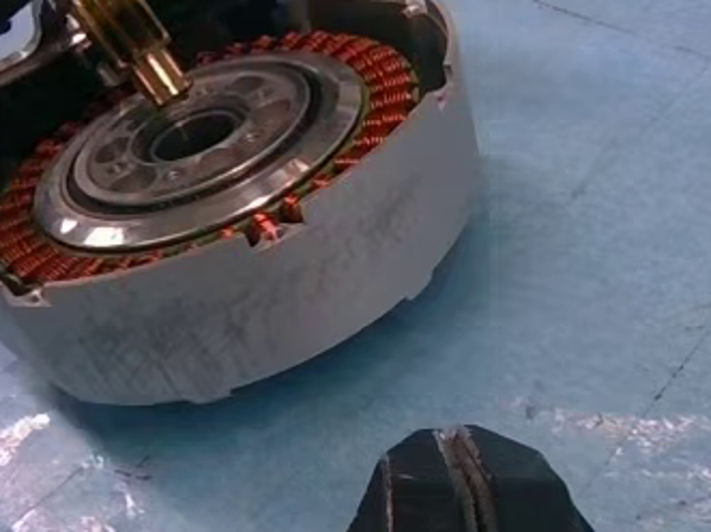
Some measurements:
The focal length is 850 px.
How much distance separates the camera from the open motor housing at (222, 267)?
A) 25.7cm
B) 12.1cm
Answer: B
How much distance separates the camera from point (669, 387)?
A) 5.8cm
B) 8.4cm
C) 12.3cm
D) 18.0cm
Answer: C
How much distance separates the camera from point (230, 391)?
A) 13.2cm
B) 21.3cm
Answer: A
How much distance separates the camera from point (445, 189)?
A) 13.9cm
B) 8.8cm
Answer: A
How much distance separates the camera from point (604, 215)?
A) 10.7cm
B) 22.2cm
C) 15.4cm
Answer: C
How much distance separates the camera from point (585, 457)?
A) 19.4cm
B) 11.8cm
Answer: B
